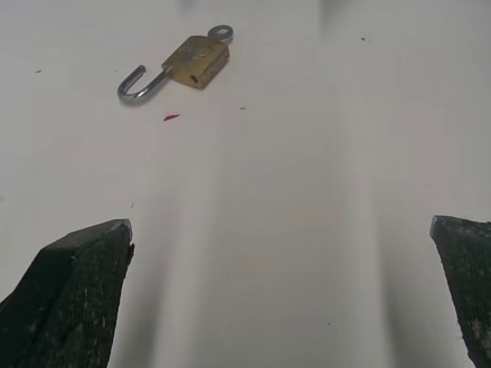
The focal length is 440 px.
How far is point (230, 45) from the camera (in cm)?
21.0
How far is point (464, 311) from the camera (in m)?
0.088
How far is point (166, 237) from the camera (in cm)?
15.7
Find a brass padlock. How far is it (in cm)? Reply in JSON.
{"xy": [199, 58], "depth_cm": 19.7}
